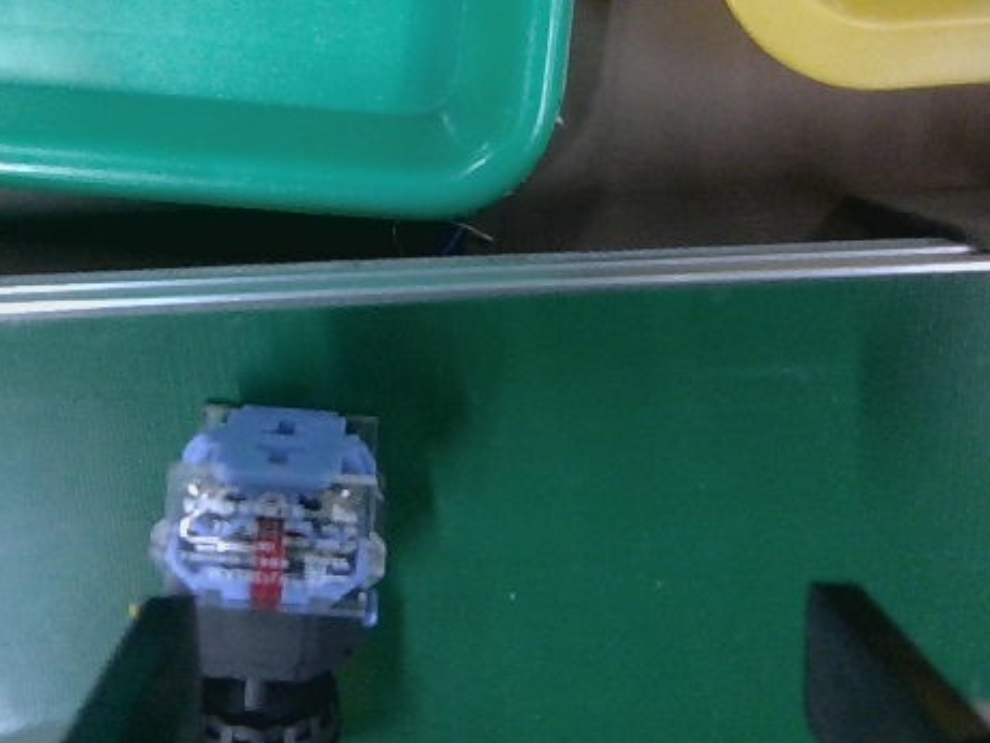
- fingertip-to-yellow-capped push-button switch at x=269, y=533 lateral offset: left by 3.7 centimeters
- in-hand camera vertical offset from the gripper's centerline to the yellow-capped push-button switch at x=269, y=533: up by 1.3 centimeters
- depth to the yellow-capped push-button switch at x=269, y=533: 16.0 centimeters
